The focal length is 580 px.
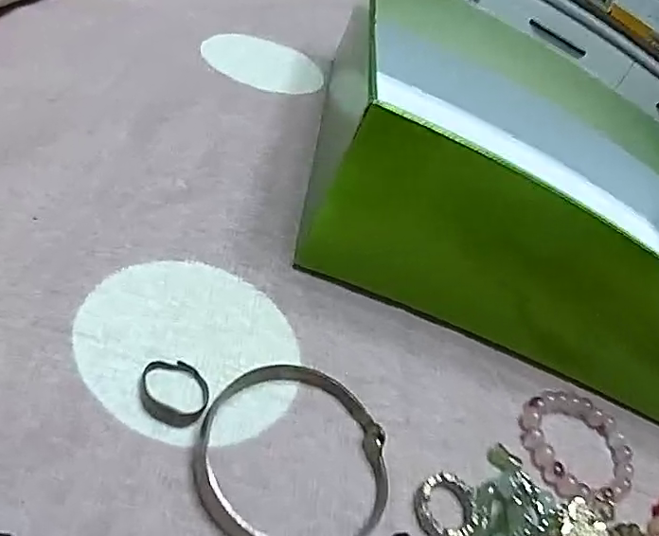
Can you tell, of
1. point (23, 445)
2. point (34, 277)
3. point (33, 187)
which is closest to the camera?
point (23, 445)

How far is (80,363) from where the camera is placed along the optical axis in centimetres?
15.5

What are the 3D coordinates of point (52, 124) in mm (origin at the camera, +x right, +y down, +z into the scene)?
(-112, -65, 222)

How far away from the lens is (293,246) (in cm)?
22.2

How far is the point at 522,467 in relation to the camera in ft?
0.626

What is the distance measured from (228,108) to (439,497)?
0.649 ft

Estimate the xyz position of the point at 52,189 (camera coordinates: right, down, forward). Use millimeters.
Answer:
(-99, -32, 197)

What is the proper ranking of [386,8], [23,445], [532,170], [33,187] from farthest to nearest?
[532,170], [386,8], [33,187], [23,445]

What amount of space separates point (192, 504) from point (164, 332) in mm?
56

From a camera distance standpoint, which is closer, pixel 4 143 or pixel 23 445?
pixel 23 445

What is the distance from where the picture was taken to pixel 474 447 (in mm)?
192

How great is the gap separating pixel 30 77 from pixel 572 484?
290 millimetres

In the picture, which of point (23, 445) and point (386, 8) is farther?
point (386, 8)

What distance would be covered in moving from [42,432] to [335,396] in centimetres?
9.1

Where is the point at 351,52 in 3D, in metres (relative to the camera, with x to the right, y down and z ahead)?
(0.013, -0.097, 0.249)

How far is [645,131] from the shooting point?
1.175ft

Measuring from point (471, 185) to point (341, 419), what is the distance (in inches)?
3.33

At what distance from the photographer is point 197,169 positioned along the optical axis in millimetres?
233

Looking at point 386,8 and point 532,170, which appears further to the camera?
point 532,170

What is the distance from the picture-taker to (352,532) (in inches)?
6.02

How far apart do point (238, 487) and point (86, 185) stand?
0.126 metres

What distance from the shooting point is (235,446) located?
0.514 ft

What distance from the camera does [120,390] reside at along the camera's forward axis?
0.154 meters
